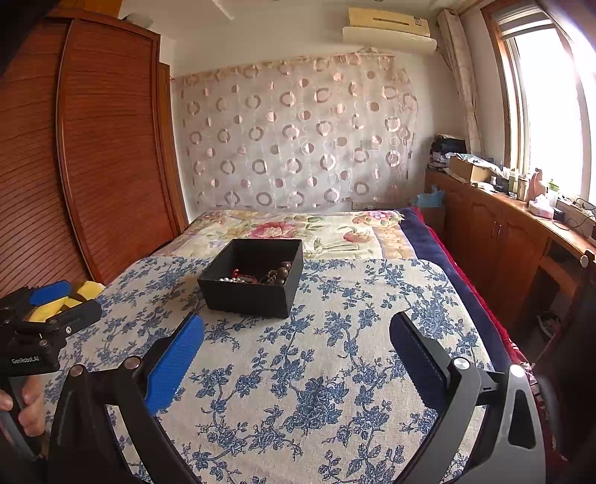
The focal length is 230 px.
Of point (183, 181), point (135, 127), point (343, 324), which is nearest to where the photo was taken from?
point (343, 324)

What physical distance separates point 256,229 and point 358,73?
166.9 centimetres

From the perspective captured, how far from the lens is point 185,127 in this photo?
6.202 feet

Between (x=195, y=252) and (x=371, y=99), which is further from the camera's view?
(x=371, y=99)

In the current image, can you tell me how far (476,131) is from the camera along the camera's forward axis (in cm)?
131.3

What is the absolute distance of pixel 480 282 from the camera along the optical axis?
1.156 metres

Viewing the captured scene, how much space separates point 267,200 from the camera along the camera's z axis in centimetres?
220.7

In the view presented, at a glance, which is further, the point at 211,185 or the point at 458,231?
the point at 211,185

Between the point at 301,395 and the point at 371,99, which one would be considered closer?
the point at 301,395

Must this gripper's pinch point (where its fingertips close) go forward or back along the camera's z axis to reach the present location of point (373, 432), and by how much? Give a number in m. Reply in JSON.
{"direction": "forward", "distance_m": 0.023}

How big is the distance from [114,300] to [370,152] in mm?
2111

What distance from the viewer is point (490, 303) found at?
1.036 metres

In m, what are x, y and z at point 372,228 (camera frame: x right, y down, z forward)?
(0.423, -0.126, 1.238)

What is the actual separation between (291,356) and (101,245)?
1027 mm

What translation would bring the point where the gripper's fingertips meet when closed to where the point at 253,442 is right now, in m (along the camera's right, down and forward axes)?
(-0.041, 0.137, 0.023)

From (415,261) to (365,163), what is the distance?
180.7 centimetres

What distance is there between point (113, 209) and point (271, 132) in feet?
5.035

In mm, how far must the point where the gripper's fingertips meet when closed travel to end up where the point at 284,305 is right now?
163

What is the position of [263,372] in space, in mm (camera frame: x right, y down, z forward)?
(-37, 133, 226)

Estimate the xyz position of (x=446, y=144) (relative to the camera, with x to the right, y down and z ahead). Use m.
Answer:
(1.325, -0.949, 1.554)

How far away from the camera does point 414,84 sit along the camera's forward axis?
151.1 centimetres

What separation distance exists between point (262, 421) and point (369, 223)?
125.0 cm

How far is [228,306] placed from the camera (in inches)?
12.19

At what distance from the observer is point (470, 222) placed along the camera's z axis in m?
1.261

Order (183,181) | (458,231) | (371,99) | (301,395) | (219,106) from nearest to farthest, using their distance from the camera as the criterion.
(301,395), (458,231), (371,99), (219,106), (183,181)

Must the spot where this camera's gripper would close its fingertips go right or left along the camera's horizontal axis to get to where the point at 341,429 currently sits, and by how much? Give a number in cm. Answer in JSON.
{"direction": "right", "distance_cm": 4.0}

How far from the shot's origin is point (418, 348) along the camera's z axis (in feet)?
0.242
